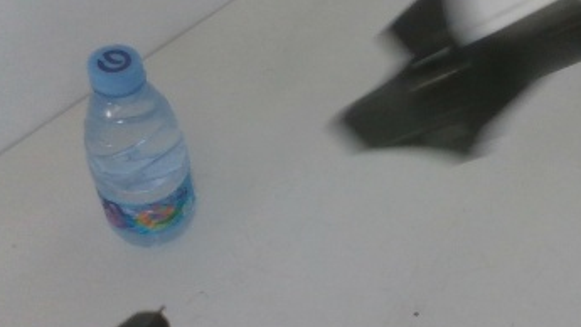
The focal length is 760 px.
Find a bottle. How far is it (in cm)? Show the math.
Pixel: (140, 150)
Edges: (86, 155), (177, 124)
Apparent size = √((177 - 86)² + (155 - 124)²) = 96 px
Actual size ≈ 5.9 cm
Depth = focal length × actual size / apparent size = 760 × 5.9 / 96 = 46.7 cm
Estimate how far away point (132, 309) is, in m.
0.555
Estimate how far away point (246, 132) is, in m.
0.664
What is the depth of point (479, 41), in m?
0.306
